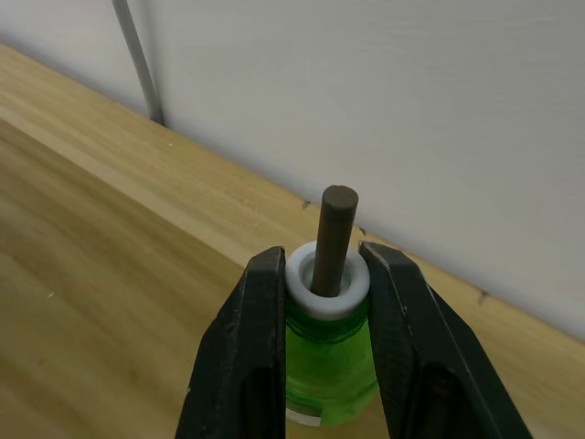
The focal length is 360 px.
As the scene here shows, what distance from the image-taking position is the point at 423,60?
0.197m

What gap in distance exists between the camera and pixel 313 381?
9.8 cm

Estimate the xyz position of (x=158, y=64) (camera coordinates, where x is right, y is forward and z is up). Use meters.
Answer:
(-0.117, 0.310, 0.136)

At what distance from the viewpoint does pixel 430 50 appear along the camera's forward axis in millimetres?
192

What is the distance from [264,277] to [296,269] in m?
0.012

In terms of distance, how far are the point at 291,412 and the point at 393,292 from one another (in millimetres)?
63

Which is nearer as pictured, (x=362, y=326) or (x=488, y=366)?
(x=488, y=366)

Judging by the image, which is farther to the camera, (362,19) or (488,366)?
(362,19)

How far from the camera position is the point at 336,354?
9.2cm

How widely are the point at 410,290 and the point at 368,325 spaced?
0.063 ft

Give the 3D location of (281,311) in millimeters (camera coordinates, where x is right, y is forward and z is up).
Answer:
(-2, 70, -18)

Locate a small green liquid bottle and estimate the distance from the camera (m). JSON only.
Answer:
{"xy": [329, 351], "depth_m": 0.091}

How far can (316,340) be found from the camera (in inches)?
3.47

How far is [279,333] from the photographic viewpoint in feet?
0.215

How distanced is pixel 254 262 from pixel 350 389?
47 mm

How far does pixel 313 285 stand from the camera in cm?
8.7

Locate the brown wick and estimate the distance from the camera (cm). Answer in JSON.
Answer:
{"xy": [333, 236], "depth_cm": 7.7}

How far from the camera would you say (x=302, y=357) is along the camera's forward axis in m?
0.094
